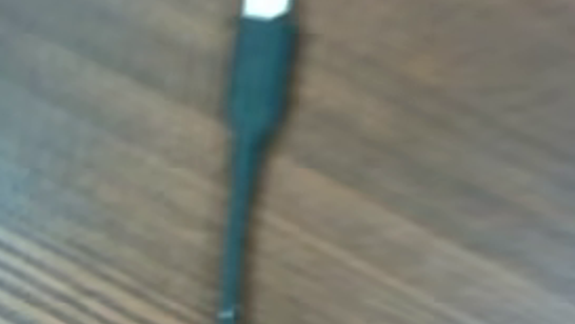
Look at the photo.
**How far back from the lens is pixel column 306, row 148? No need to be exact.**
15 cm

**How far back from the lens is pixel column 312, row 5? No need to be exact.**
15 cm

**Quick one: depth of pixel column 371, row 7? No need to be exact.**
15 cm

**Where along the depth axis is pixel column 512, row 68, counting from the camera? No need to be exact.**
15 cm

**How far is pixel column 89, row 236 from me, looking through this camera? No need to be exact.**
16 cm

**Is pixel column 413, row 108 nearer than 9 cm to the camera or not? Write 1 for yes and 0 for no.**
0

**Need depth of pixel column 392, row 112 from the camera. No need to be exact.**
15 cm

